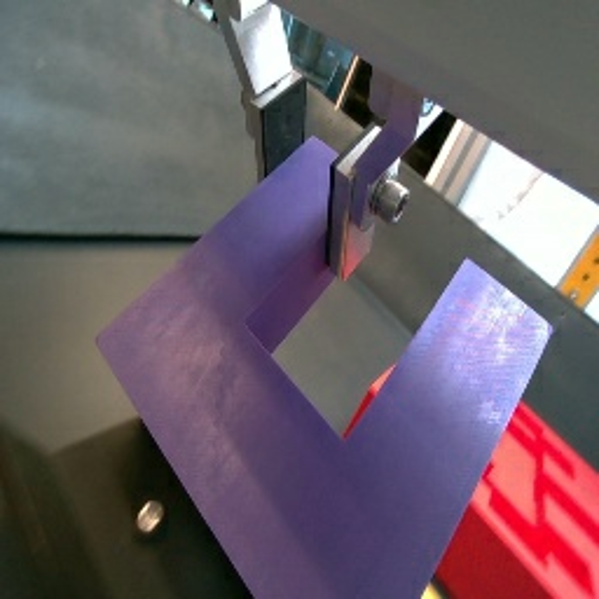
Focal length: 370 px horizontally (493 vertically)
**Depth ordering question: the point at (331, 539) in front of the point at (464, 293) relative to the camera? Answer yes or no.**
yes

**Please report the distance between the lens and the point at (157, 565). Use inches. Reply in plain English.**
Close to 6.5 inches.

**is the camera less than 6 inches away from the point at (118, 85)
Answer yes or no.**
no

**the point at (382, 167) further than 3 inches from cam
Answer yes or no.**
yes

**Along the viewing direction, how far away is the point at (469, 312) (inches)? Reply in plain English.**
The camera is 6.4 inches from the point at (469, 312).

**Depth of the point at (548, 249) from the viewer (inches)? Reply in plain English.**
Roughly 20.9 inches from the viewpoint.

